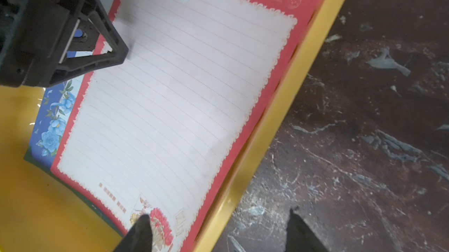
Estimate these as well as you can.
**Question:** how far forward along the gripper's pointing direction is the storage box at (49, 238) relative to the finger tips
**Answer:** 6.5 centimetres

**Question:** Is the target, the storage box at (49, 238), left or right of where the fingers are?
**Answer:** Left

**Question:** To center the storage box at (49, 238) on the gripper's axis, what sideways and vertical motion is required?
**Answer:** Left by 14.6 centimetres / down by 10.9 centimetres

